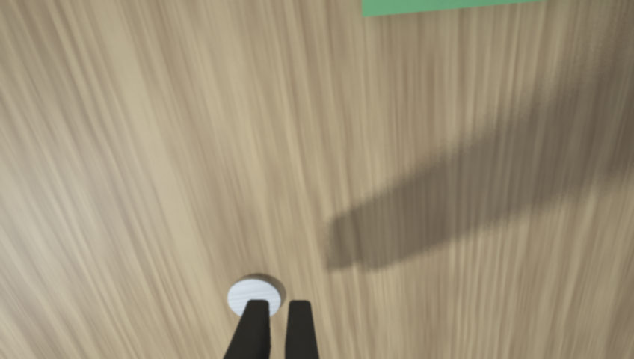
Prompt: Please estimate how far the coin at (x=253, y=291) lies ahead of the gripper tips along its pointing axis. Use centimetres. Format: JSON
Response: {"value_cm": 2}

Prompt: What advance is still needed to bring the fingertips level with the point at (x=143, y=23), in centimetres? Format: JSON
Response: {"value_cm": 2}

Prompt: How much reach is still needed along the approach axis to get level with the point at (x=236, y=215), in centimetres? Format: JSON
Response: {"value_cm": 2}

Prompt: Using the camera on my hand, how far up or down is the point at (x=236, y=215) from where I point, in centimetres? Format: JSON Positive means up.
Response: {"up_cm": 3}

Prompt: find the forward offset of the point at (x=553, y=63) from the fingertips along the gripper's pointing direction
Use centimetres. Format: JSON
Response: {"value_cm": 2}

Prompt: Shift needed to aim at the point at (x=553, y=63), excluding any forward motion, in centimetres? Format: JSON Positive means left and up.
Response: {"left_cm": -8, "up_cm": 8}

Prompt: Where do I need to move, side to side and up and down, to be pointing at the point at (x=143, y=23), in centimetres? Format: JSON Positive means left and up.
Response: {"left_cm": 3, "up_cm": 9}

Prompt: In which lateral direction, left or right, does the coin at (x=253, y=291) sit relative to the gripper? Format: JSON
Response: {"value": "left"}

